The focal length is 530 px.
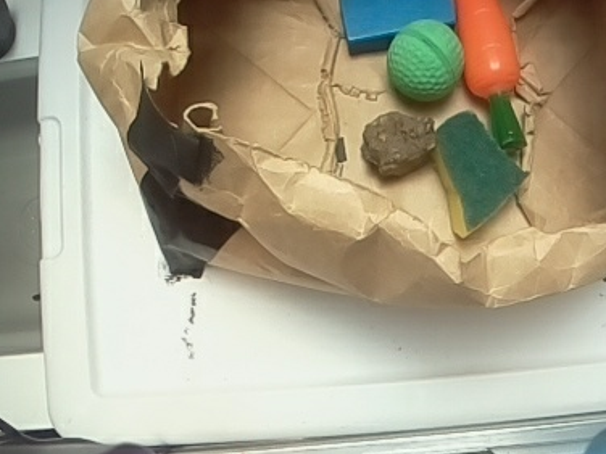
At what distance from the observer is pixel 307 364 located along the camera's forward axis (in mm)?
270

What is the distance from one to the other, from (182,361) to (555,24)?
27.7 cm

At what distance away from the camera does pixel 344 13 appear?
305mm

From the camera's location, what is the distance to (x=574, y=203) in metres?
0.277

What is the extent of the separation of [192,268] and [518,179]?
0.568ft

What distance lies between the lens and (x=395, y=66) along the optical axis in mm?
283

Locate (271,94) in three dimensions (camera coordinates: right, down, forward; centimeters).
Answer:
(-1.8, -7.5, 31.3)

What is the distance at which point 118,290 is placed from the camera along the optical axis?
290 mm

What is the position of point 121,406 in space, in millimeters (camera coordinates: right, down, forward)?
(-96, 93, 277)

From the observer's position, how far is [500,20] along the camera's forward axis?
28.5 cm

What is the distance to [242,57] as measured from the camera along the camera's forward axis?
1.046 ft

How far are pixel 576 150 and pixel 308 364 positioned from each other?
186 millimetres

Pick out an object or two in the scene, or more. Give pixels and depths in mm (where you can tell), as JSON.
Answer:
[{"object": "sponge", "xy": [477, 173], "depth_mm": 263}, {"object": "white lid", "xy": [387, 353], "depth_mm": 265}, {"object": "rock", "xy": [397, 144], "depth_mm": 275}, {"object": "paper basket", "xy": [355, 242]}, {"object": "green ball", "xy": [424, 58], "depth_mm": 276}]

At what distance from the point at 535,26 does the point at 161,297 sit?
25.6 centimetres

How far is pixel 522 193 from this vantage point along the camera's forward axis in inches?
11.08
